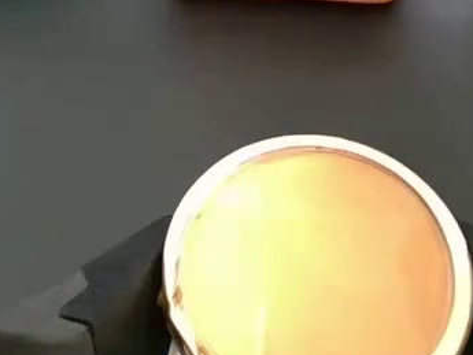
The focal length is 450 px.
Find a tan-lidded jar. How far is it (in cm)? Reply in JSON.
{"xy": [280, 211], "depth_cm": 9.9}
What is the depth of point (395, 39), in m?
0.30
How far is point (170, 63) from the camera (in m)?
0.28
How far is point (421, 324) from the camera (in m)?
0.08
